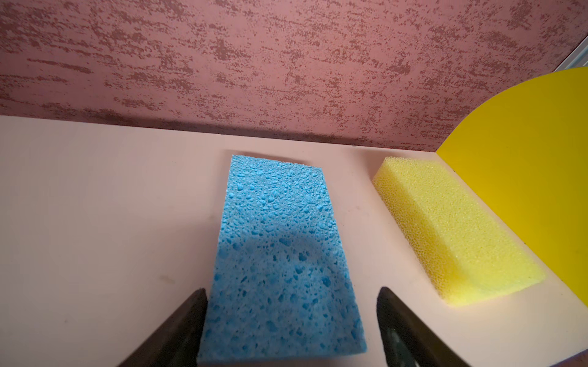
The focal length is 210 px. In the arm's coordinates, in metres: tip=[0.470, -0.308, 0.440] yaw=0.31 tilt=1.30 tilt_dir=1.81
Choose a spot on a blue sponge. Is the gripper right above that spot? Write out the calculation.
Blue sponge: at (282, 310)
Going straight down, the gripper lands at: (289, 302)
Offset right in the image ≈ -0.003 m
Offset up in the image ≈ -0.004 m
Image right, in the arm's axes = (cos(yaw), sin(yaw)) = (cos(0.31), sin(0.31)) = (0.952, 0.305)
Image up, in the arm's axes = (-sin(yaw), cos(yaw)) = (-0.305, 0.952)
Move = offset right * image right + offset up * image up = -0.003 * (0.952, 0.305) + (-0.004) * (-0.305, 0.952) = (-0.002, -0.005) m
Goal = tip + move = (0.470, -0.308) + (-0.002, -0.005) = (0.468, -0.313) m
Distance to move = sqrt((-0.002)^2 + (-0.005)^2) = 0.005 m
Lined up (within 0.02 m)? 0.005 < 0.02, so yes
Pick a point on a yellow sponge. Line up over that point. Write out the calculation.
Yellow sponge: at (476, 265)
Going straight down, the gripper lands at: (289, 302)
Offset right in the image ≈ 0.117 m
Offset up in the image ≈ 0.025 m
Image right, in the arm's axes = (cos(yaw), sin(yaw)) = (cos(0.31), sin(0.31)) = (0.952, 0.305)
Image up, in the arm's axes = (-sin(yaw), cos(yaw)) = (-0.305, 0.952)
Move = offset right * image right + offset up * image up = 0.117 * (0.952, 0.305) + 0.025 * (-0.305, 0.952) = (0.104, 0.059) m
Goal = tip + move = (0.470, -0.308) + (0.104, 0.059) = (0.574, -0.249) m
Distance to move = sqrt(0.104^2 + 0.059^2) = 0.120 m
Lined up already (within 0.02 m)? 0.120 >= 0.02, so no
